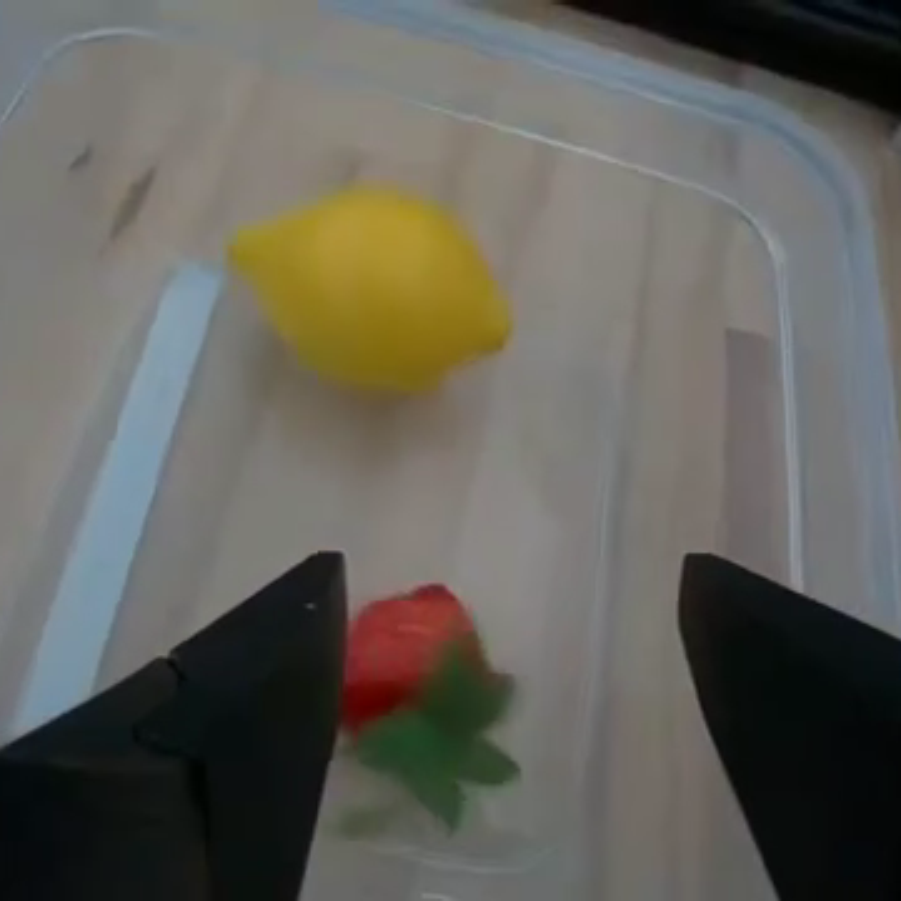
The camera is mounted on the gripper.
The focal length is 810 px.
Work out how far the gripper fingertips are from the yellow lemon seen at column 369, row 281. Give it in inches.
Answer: about 3.3 in
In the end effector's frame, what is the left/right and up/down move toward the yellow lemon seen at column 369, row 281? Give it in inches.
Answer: left: 1.0 in / up: 1.3 in
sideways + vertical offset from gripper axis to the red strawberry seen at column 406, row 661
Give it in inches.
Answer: left: 0.7 in / down: 1.4 in
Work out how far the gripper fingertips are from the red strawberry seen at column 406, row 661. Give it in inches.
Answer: about 2.2 in
